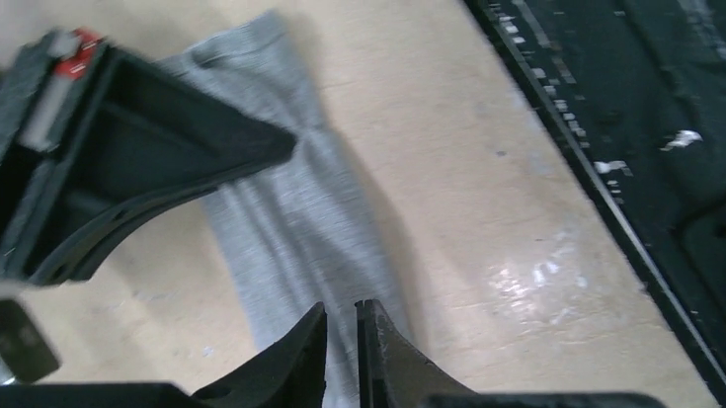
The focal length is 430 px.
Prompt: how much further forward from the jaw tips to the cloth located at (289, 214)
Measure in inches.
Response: 2.9 inches in the pointing direction.

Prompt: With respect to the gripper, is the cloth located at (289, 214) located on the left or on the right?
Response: Left, no doubt.

